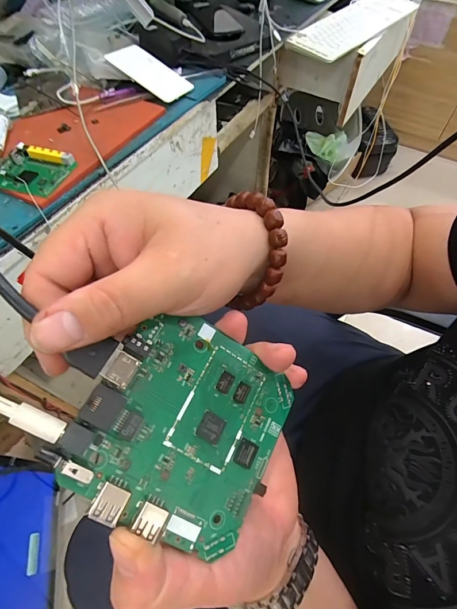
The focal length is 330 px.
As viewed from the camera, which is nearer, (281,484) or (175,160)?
(281,484)

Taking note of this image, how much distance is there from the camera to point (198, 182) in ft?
2.49

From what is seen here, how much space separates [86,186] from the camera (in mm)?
489

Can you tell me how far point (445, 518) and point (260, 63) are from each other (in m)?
0.85

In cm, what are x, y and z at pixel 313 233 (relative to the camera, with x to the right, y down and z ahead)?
(6.0, -5.0, 23.0)

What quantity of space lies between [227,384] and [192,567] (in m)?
0.09

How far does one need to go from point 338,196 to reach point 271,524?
5.399 feet

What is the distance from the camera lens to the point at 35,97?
0.60 meters

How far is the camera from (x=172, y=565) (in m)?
0.15

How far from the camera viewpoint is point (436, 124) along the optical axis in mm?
1669

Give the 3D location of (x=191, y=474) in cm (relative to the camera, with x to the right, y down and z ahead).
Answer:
(-1.8, 8.4, 16.4)

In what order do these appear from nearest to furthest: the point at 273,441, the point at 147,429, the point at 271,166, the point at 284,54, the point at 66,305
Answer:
the point at 66,305
the point at 147,429
the point at 273,441
the point at 284,54
the point at 271,166

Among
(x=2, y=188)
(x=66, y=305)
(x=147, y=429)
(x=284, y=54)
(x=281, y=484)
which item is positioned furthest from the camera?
(x=284, y=54)

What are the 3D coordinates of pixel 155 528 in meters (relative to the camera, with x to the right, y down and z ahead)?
(-0.032, 0.098, 0.147)

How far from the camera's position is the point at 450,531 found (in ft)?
0.68

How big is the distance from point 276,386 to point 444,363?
0.14 metres

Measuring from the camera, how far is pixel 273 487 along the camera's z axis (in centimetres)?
21.0

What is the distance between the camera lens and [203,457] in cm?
16.9

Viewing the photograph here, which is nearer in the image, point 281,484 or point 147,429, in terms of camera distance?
point 147,429

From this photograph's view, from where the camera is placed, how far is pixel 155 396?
16.5cm

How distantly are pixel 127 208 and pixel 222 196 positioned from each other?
125.5cm

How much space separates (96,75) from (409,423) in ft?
2.39

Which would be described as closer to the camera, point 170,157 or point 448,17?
point 170,157
